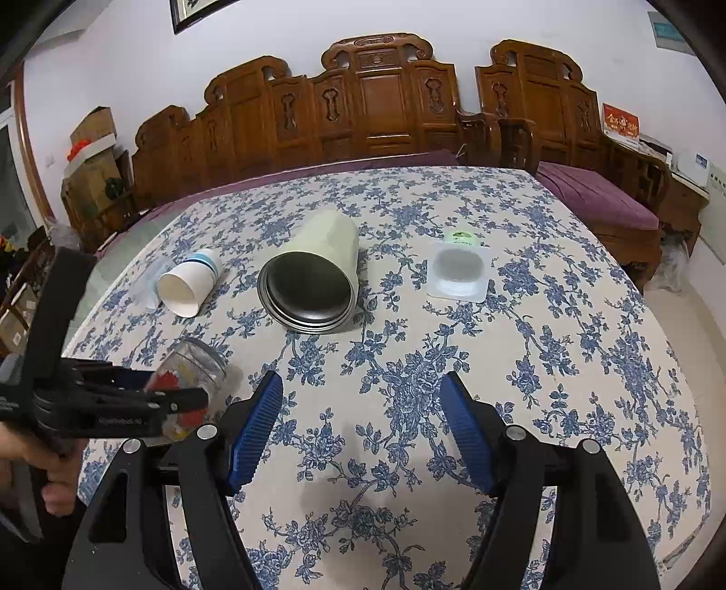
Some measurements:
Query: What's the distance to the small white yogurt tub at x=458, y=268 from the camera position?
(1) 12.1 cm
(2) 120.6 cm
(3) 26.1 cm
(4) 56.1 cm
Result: 3
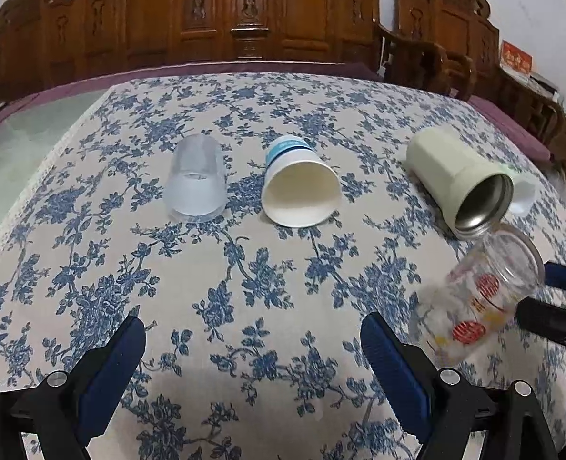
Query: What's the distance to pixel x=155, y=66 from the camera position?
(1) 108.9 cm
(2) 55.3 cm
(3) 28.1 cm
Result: 1
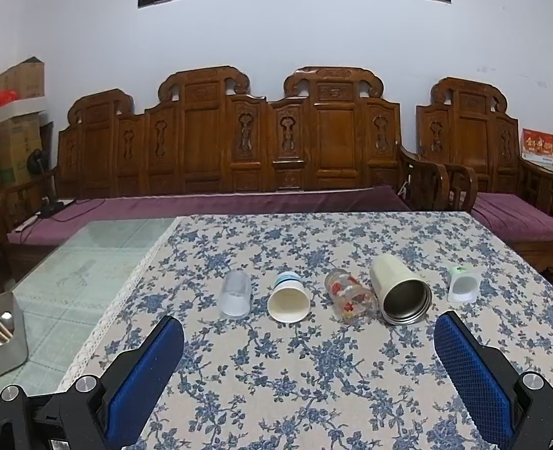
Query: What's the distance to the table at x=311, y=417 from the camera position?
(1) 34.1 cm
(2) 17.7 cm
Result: 1
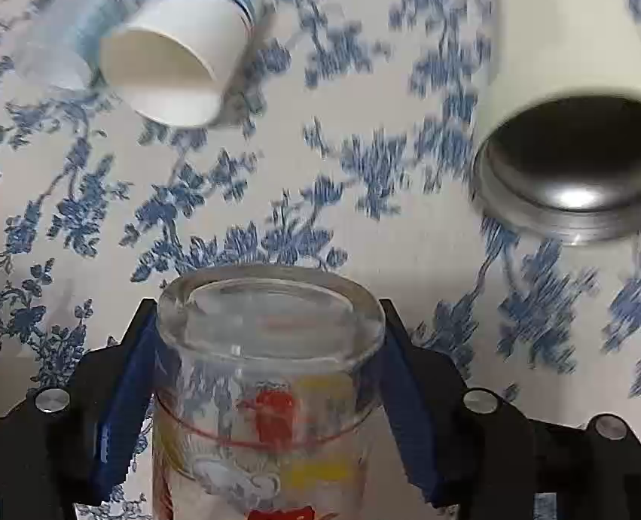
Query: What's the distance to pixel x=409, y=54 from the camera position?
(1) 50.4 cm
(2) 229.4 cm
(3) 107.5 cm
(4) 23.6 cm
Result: 4
